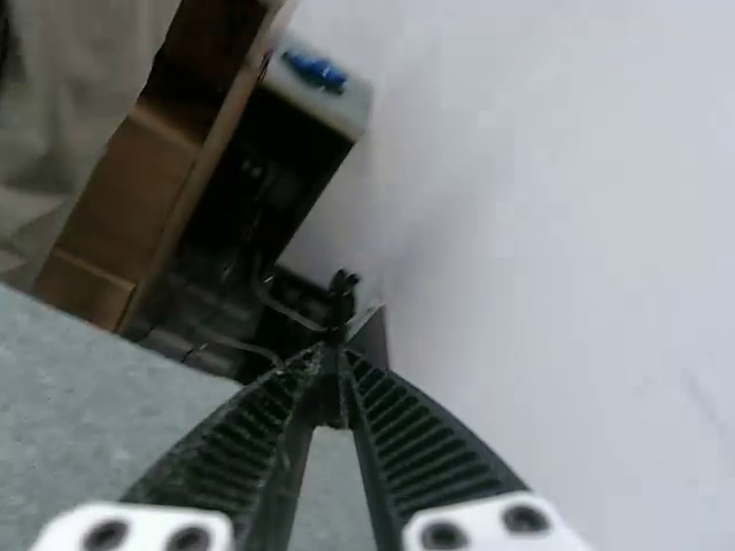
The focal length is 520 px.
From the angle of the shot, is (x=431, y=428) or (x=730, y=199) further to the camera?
(x=730, y=199)

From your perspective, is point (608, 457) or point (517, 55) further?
point (517, 55)

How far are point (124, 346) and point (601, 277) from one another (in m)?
0.51

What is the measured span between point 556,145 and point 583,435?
0.43 m

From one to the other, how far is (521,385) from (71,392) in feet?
1.58

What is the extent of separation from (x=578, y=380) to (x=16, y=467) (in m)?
0.52

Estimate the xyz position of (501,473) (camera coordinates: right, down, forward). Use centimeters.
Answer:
(2.3, 3.4, 8.6)

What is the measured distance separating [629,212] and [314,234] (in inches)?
36.93

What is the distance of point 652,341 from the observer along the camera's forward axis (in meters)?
0.51

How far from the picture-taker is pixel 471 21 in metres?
1.14

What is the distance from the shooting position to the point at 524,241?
0.74 metres

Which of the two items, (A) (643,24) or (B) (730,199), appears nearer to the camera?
(B) (730,199)

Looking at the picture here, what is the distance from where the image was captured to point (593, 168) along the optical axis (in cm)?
68.0

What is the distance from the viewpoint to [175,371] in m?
0.49

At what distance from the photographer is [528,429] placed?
1.965 feet

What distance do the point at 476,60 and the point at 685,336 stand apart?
0.80 metres

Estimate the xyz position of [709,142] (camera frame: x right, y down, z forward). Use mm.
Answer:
(362, -130, 543)

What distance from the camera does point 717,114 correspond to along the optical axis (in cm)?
54.8

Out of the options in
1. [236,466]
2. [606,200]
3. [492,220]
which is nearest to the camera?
[236,466]

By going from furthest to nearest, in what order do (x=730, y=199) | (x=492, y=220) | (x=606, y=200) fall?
(x=492, y=220) → (x=606, y=200) → (x=730, y=199)

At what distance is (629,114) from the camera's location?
0.66m

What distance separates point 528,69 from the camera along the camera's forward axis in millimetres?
928

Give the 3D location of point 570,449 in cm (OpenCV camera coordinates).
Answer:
(21.6, 18.7, 54.0)
